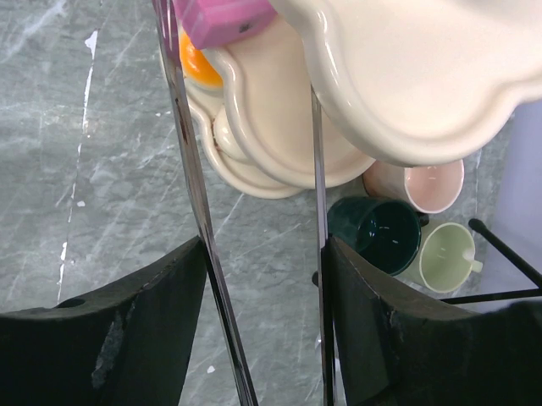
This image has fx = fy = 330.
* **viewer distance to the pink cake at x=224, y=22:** 8.2in.
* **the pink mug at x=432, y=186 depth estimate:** 16.0in.
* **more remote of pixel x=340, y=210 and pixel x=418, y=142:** Pixel x=340, y=210.
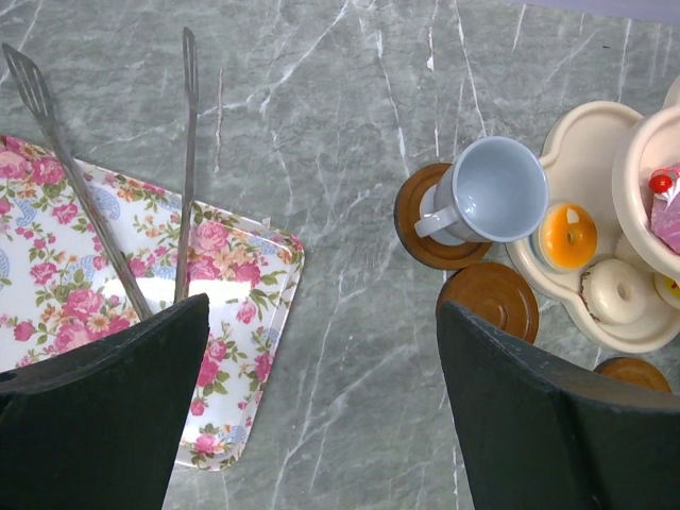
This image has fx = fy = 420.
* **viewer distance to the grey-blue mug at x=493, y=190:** 14.8in.
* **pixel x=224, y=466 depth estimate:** 13.6in.
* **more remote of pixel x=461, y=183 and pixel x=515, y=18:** Pixel x=515, y=18.
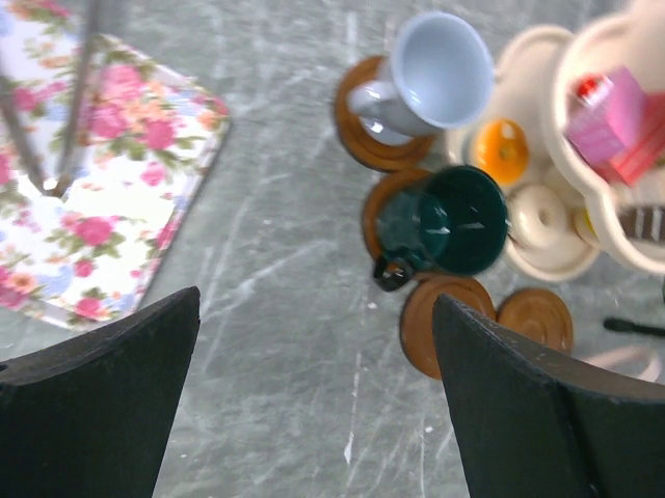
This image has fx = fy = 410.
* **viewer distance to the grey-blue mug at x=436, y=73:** 13.4in.
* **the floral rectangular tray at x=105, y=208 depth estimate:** 12.5in.
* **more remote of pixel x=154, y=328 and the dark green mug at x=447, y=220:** The dark green mug at x=447, y=220.
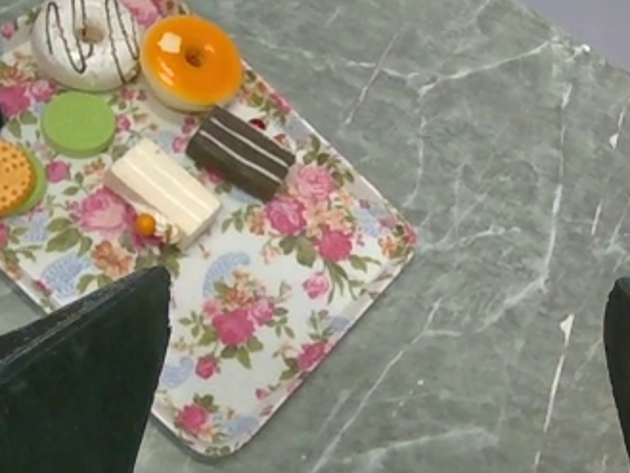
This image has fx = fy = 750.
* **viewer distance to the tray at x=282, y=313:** 19.7in.
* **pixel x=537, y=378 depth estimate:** 21.3in.
